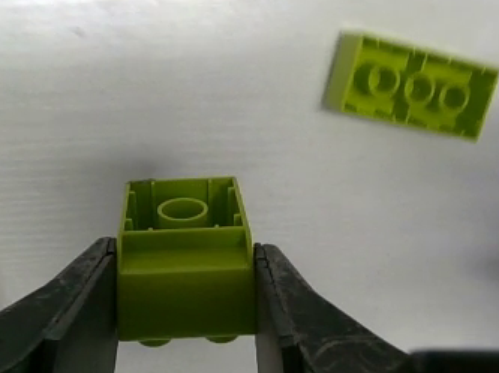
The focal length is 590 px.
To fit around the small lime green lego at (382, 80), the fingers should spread 3 centimeters.
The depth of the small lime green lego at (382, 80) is 24 centimeters.
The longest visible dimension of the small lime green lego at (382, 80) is 7 centimeters.
